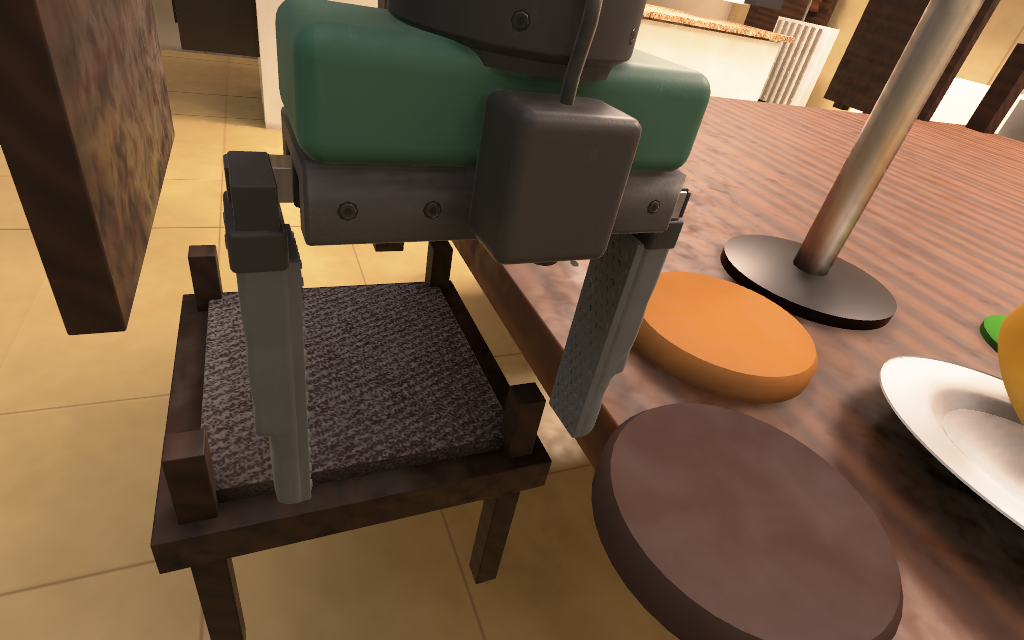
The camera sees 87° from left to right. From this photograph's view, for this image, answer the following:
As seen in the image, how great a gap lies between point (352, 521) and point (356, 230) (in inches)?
22.15

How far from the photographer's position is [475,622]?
993 millimetres

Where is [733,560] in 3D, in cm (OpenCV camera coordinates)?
(10.6, 11.5, 25.8)

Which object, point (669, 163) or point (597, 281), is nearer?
point (669, 163)

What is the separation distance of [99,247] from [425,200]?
0.335m

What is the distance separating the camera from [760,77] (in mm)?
3994

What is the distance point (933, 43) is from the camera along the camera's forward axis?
0.449 meters

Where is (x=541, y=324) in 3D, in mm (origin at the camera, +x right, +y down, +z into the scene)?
(24, 4, 440)

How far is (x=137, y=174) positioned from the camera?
0.475 meters

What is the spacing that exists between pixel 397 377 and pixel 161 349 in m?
1.029

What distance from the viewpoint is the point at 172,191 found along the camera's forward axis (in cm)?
216.6

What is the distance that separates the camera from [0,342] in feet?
4.431

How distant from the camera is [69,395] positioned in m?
1.254

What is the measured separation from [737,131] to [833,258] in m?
0.769

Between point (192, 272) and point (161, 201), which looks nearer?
point (192, 272)

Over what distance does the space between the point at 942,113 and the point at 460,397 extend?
3.846 metres

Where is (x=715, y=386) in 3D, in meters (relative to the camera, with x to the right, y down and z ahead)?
(0.149, 0.049, 0.394)

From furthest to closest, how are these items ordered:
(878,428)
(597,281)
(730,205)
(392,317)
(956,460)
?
(392,317) > (730,205) > (878,428) > (956,460) > (597,281)

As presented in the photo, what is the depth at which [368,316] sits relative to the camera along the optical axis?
2.786ft

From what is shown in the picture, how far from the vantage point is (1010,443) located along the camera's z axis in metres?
0.394

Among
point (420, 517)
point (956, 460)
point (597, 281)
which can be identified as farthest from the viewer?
point (420, 517)

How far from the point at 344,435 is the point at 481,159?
0.580m

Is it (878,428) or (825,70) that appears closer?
(878,428)
